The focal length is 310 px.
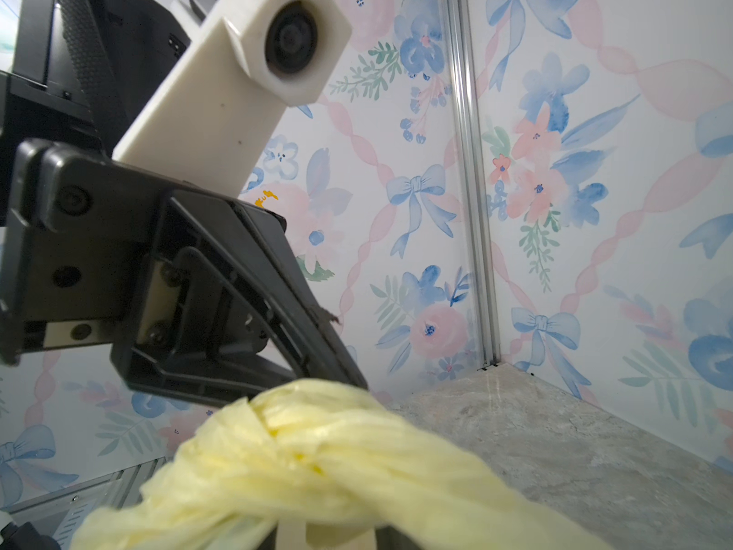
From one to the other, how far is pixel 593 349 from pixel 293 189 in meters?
0.575

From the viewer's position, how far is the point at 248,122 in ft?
0.382

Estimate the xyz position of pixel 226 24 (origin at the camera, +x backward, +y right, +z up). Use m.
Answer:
(-0.086, -0.042, 0.069)

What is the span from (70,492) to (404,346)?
65.9cm

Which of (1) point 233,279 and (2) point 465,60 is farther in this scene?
(2) point 465,60

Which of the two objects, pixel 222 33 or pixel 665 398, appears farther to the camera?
pixel 665 398

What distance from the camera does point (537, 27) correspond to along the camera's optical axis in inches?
20.89

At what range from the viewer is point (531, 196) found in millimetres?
601

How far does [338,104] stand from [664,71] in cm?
44.5

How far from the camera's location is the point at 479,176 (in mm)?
690

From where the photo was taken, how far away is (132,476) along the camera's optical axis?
0.497 m

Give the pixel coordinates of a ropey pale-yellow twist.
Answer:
[315,453]

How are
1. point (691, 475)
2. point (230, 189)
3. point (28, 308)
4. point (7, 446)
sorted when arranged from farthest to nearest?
1. point (7, 446)
2. point (691, 475)
3. point (230, 189)
4. point (28, 308)

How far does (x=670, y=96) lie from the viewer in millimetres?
414

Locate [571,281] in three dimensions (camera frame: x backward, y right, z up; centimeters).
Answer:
(-56.6, 34.3, -1.1)

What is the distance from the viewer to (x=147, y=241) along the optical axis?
9.1 cm

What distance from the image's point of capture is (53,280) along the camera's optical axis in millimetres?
78

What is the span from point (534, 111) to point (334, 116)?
34.7cm
